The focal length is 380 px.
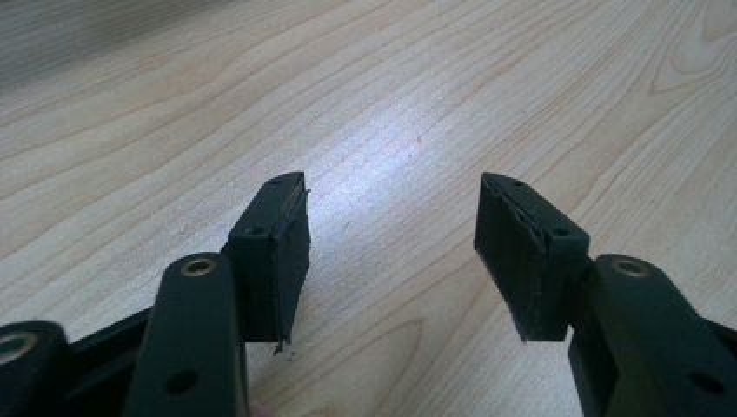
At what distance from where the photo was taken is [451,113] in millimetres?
166

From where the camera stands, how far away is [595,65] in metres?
0.20

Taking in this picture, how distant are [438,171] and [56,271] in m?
0.13

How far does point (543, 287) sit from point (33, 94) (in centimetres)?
17.4

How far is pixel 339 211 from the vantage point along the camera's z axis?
0.14m

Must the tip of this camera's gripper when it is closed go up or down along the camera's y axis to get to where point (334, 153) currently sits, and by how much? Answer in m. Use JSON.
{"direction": "up", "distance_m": 0.023}

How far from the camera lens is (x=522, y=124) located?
0.17m

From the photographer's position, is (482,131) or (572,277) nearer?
(572,277)

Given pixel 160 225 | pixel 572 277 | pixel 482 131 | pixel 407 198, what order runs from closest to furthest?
1. pixel 572 277
2. pixel 160 225
3. pixel 407 198
4. pixel 482 131

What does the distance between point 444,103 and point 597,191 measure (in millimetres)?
78

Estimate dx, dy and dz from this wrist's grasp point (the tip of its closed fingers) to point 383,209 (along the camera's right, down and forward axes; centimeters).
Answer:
(-0.4, -0.2, 3.0)

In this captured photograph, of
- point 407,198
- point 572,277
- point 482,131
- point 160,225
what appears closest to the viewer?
point 572,277

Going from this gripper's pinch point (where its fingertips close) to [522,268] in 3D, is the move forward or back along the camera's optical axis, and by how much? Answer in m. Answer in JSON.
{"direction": "back", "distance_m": 0.027}

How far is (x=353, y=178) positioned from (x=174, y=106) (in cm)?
7.3

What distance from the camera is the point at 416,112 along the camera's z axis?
0.16m

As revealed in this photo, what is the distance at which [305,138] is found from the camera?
0.15 metres

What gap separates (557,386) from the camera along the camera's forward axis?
0.13 meters

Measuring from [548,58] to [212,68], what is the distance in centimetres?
16.2

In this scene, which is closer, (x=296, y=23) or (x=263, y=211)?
(x=263, y=211)

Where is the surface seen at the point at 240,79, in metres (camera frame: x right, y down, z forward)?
(-0.052, -0.053, 0.152)

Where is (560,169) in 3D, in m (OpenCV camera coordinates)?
(0.085, -0.017, 0.166)

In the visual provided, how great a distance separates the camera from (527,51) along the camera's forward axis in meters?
0.19

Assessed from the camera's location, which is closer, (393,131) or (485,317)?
(485,317)

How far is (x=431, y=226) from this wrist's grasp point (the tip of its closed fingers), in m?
0.04

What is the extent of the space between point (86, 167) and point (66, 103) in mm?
28

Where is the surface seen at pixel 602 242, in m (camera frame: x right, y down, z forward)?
(0.097, 0.014, 0.155)

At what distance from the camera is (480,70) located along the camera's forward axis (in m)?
0.18
